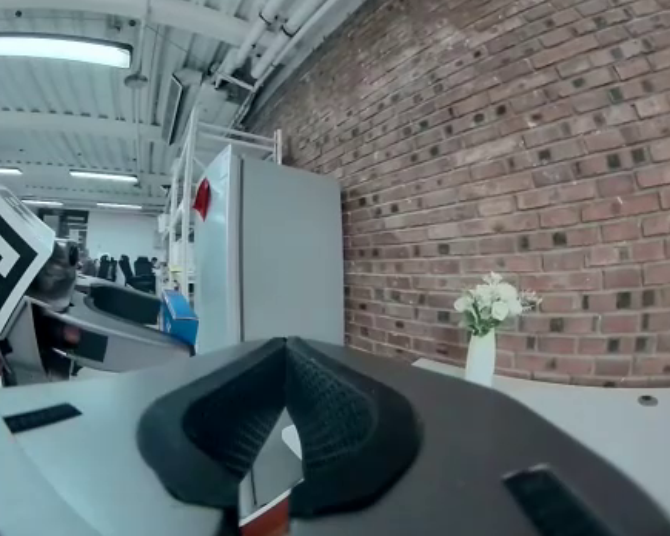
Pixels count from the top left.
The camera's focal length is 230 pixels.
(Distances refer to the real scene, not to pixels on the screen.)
The direct distance between the spot at (x=233, y=254) and the spot at (x=351, y=67) works out to 1.188 metres.
Of the two, the spot at (x=351, y=67) and the spot at (x=154, y=119), the farther is the spot at (x=154, y=119).
Relative to the camera, the spot at (x=305, y=227) sits at a depth of 0.926 metres.
Taking depth into account, the spot at (x=77, y=236) and the spot at (x=305, y=227) are 5.123 metres apart.
The spot at (x=281, y=40) lies at roughly 1.051 metres from the camera.
In this photo, of the spot at (x=77, y=236) and the spot at (x=490, y=191), the one closer to the camera is the spot at (x=490, y=191).
The real-world distance between the spot at (x=490, y=191) and the spot at (x=281, y=40) is approximately 1.504 metres.
Measured from the camera, the spot at (x=233, y=254) is 0.705 metres away.
